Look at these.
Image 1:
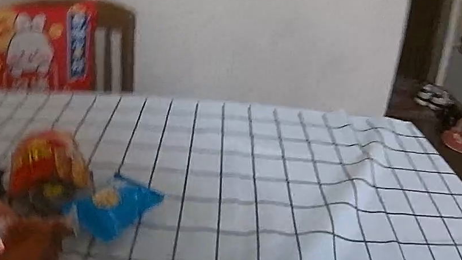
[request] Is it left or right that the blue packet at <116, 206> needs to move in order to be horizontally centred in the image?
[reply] Right
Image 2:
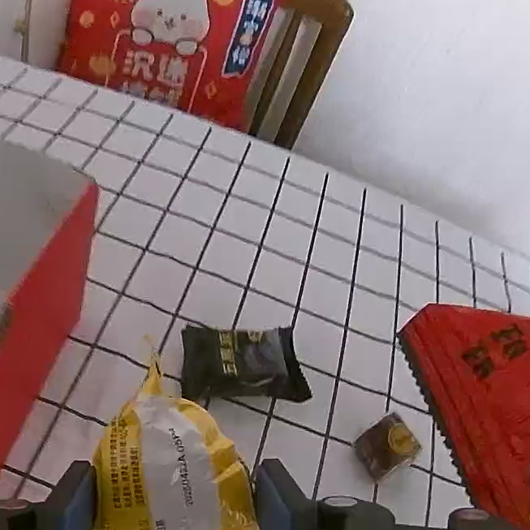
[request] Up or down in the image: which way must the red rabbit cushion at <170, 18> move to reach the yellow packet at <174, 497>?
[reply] Down
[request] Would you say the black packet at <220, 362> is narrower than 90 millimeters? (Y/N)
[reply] Y
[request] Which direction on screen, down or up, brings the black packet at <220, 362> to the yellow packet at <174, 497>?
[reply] Down
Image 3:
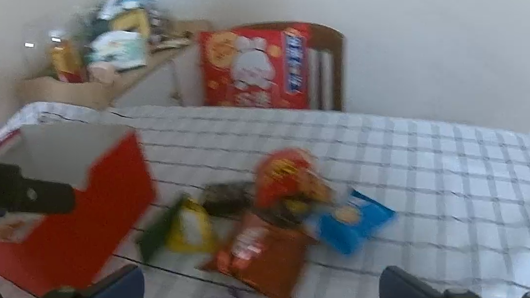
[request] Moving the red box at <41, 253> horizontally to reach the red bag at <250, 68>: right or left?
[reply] Right
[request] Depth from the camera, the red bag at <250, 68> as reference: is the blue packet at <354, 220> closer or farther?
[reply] Closer
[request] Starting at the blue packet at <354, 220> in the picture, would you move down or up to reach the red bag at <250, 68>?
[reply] Up
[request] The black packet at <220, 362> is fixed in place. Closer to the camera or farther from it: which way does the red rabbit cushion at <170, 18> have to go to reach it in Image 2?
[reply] Closer
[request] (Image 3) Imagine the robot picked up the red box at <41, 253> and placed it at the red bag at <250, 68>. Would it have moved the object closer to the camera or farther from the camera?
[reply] Farther
